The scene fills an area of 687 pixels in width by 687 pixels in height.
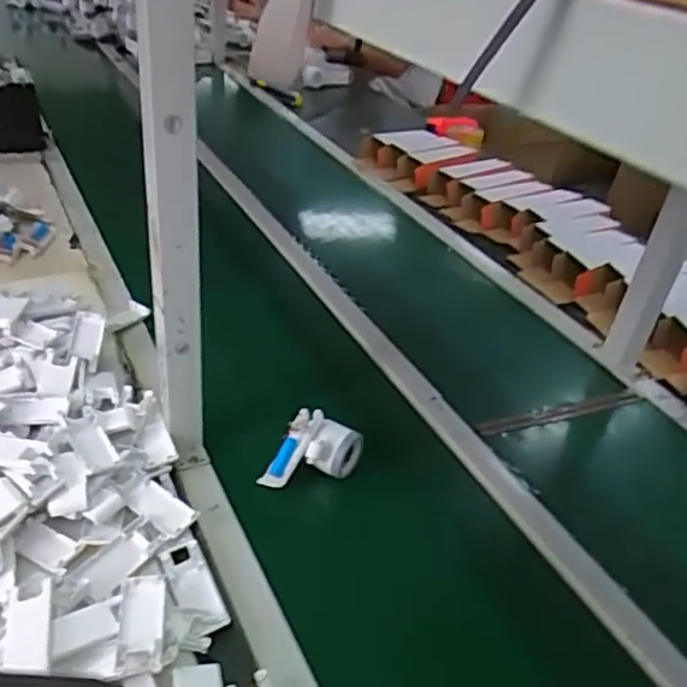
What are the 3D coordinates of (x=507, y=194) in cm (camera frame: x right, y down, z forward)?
(34.5, -30.6, 155.9)

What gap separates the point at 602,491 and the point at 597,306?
1.452ft

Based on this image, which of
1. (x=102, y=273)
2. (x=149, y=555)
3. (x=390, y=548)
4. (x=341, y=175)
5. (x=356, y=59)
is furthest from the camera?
(x=356, y=59)

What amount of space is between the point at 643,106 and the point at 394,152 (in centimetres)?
149.0

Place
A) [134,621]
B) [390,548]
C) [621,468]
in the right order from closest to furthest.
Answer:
[134,621] < [390,548] < [621,468]

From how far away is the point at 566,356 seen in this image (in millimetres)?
1177

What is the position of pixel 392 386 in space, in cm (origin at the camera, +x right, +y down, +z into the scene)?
(6.7, 6.7, 97.4)

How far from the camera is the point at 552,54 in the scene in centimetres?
26.0

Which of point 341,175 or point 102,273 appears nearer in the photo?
point 102,273

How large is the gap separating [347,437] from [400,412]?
16.9 cm

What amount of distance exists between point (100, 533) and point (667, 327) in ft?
2.979

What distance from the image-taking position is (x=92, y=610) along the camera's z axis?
0.569 meters

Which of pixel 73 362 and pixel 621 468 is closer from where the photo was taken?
pixel 73 362

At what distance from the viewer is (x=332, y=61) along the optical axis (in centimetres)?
238.3

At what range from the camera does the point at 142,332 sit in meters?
1.037

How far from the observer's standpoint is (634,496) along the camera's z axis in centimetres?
89.5

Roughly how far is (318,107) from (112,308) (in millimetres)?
1396

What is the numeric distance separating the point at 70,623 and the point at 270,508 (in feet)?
0.973

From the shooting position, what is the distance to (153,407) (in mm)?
804

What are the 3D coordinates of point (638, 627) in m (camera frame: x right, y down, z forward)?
(0.290, 0.284, 0.661)

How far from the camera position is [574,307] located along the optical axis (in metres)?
1.268

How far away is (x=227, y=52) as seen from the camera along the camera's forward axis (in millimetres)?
2510

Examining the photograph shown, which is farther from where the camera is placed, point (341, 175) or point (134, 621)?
point (341, 175)
